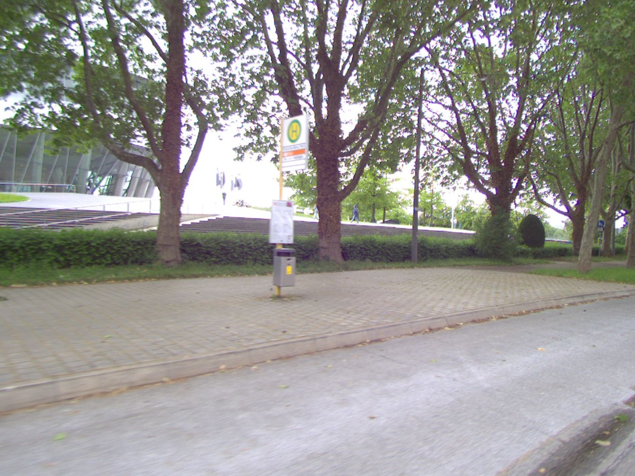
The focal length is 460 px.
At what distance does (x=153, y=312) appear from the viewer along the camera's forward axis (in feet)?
22.9

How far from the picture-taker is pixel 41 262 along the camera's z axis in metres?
11.7

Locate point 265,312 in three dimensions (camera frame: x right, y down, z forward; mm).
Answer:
(-830, 1140, 7310)

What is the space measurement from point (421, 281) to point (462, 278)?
1976mm

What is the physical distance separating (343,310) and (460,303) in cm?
264

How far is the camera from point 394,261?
69.6 ft

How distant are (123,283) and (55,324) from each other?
4.86 m

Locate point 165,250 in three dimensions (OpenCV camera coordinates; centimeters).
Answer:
(-448, 34, 1352)

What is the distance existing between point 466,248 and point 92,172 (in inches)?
2549

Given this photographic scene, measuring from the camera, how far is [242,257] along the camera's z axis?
16.1 meters

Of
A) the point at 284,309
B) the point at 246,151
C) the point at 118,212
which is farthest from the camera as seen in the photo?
the point at 118,212

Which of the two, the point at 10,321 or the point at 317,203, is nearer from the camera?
the point at 10,321

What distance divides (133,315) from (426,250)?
746 inches

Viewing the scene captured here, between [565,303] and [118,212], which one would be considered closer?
[565,303]

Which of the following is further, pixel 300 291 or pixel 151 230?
pixel 151 230

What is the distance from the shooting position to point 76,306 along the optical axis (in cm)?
730

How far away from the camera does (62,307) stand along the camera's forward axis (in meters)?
7.18

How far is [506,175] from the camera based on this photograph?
27.1m

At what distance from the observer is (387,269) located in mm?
16935

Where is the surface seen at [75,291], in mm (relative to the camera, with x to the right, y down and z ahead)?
(-4786, 1024, 9056)

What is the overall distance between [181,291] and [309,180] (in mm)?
15658

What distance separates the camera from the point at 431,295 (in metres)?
9.98

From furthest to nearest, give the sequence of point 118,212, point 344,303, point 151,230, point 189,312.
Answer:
1. point 118,212
2. point 151,230
3. point 344,303
4. point 189,312
